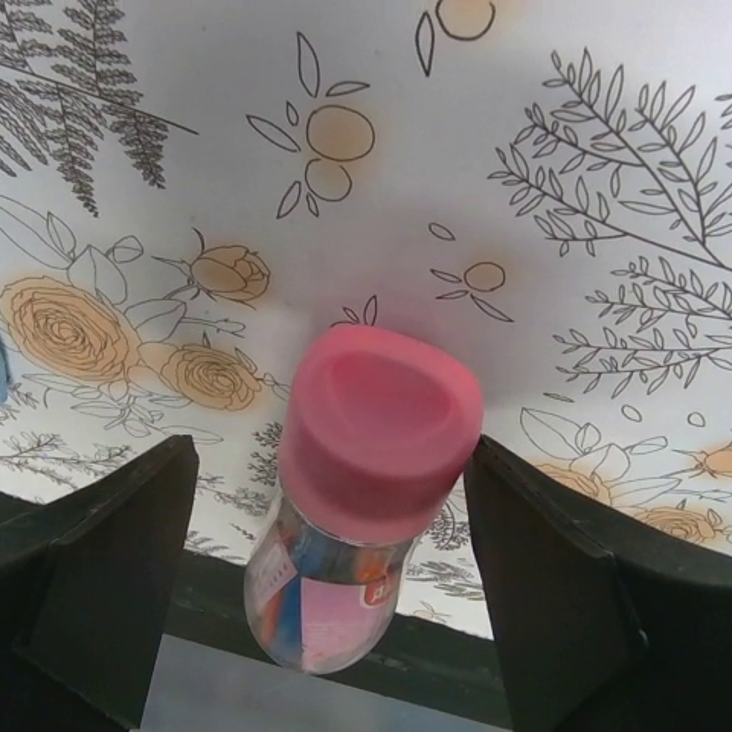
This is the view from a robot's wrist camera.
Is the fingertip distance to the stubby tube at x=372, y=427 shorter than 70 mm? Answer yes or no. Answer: Yes.
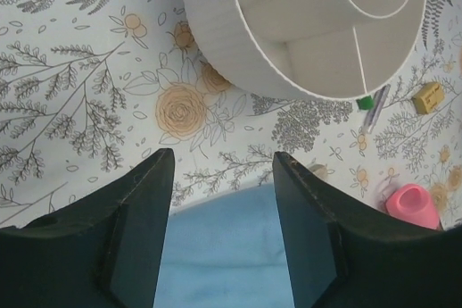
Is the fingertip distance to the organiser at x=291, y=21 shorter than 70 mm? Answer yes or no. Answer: No.
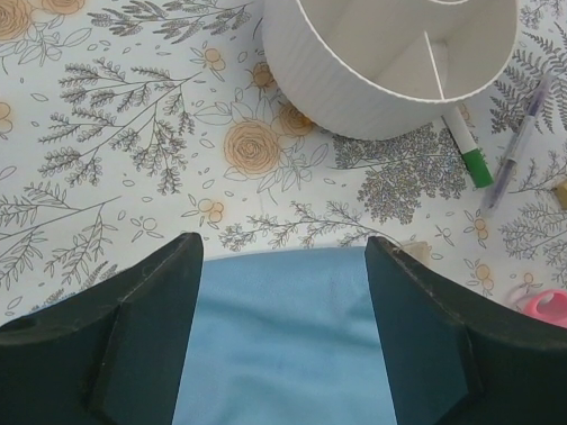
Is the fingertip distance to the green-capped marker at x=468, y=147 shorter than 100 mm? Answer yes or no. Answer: No.
